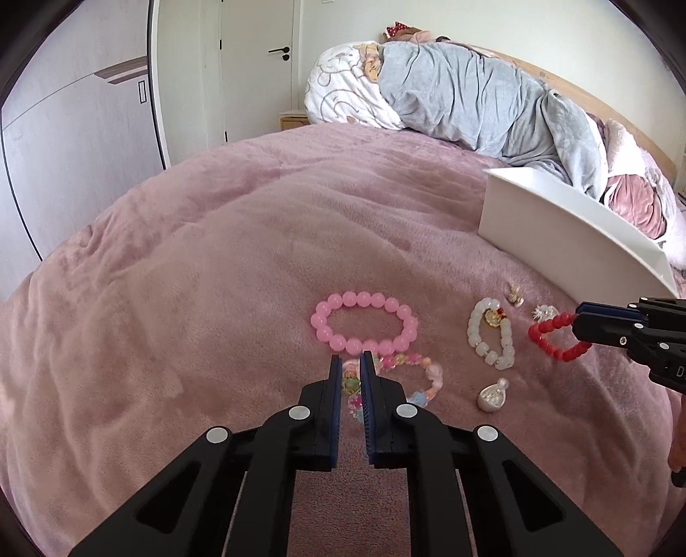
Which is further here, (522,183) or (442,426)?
(522,183)

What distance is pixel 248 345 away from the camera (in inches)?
6.86

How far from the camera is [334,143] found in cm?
52.9

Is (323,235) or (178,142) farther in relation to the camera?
(178,142)

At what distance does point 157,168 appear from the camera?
43.96 inches

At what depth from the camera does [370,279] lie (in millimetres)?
235

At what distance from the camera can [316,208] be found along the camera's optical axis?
311 millimetres

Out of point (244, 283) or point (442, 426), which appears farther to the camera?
point (244, 283)

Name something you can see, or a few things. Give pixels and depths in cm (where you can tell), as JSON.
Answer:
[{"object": "silver pendant", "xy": [492, 395], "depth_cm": 15.3}, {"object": "multicoloured bead bracelet", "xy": [412, 377]}, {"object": "red bead bracelet", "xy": [551, 339]}, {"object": "pink bead bracelet", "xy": [365, 322]}, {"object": "white bead bracelet", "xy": [491, 339]}, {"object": "pink bed blanket", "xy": [193, 300], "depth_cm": 19.3}]

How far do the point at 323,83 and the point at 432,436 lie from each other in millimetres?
987

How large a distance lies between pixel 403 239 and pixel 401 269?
0.06m

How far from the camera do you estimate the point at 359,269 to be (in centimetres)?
24.2

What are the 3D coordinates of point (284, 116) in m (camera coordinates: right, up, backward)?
(-0.341, 1.011, -1.203)

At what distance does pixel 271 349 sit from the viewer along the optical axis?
0.17 meters

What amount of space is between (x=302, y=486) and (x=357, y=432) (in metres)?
0.05

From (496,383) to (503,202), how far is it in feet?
0.76

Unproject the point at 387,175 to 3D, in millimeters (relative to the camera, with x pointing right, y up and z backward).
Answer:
(75, 216, -434)

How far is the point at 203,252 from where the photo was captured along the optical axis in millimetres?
233
